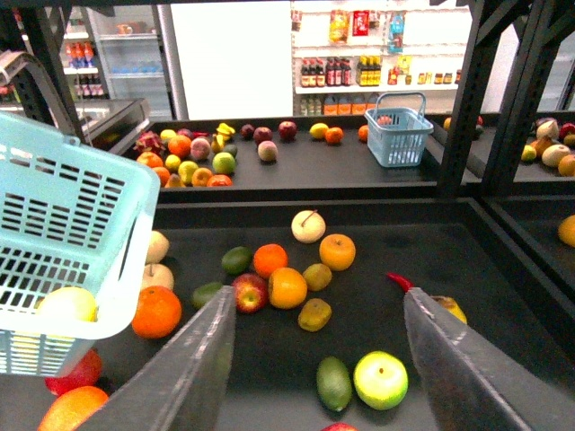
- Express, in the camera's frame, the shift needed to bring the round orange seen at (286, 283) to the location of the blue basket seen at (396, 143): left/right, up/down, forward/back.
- 15.9 inches to the right / 16.2 inches up / 22.7 inches forward.
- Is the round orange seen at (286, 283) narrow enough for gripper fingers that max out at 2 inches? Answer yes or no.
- No.
